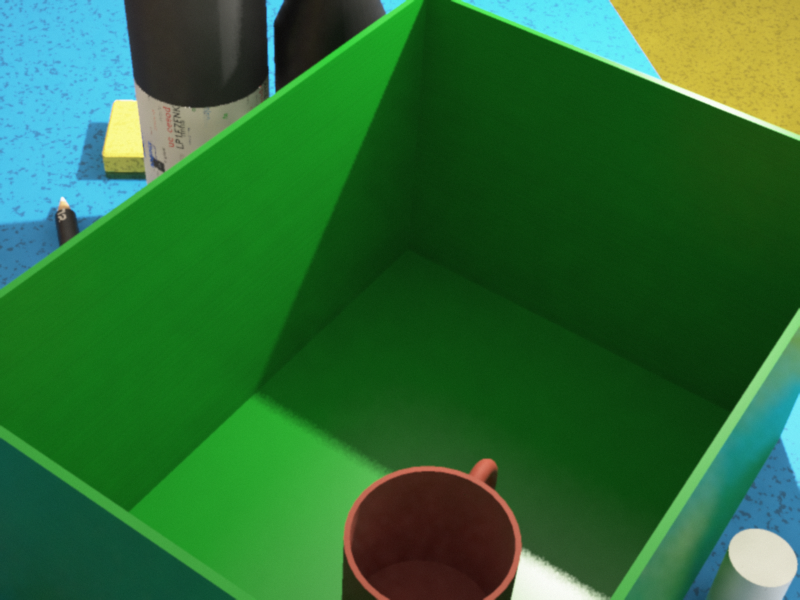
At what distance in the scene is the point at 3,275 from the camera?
0.85 meters

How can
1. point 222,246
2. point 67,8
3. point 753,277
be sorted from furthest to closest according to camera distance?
point 67,8, point 753,277, point 222,246

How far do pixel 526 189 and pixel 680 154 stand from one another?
0.12 m

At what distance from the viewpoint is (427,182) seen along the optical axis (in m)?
0.83

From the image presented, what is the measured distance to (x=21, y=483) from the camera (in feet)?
1.60

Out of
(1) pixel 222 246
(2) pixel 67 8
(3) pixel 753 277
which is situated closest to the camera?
(1) pixel 222 246

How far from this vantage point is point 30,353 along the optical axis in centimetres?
56.2

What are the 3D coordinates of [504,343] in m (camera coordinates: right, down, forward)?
(0.073, 0.030, 0.822)

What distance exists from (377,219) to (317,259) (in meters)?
0.07

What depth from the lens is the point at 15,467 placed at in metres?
0.48

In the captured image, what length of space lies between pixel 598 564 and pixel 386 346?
21.2 cm

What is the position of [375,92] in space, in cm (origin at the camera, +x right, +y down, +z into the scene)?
(-1.5, -12.9, 73.4)

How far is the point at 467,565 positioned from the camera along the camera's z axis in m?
0.68

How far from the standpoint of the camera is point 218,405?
74.3 centimetres

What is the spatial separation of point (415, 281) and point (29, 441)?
1.129ft

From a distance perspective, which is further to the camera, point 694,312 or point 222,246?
point 694,312

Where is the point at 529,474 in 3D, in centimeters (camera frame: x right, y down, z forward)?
(8.1, 11.0, 74.3)

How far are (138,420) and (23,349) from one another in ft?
0.41

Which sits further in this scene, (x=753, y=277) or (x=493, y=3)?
(x=493, y=3)

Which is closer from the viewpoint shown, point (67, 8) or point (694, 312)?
point (694, 312)

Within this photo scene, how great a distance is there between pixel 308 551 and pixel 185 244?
198 mm

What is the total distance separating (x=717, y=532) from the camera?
682 millimetres

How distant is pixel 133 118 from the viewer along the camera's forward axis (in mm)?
947
